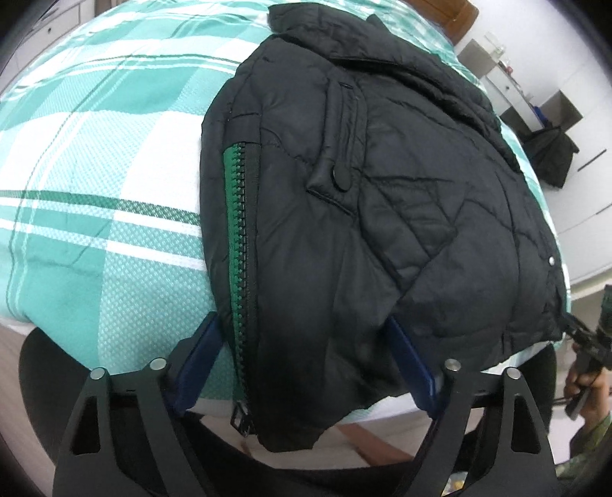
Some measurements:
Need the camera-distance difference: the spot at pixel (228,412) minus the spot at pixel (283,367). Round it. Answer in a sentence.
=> It's 2 cm deeper.
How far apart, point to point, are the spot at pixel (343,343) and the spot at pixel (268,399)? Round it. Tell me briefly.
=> Around 5 cm.
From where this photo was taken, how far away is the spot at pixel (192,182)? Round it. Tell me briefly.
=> 12 cm, roughly.
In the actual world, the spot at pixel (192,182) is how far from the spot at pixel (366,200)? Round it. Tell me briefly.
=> roughly 10 cm
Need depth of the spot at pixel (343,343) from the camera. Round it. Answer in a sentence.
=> I'd say 11 cm.
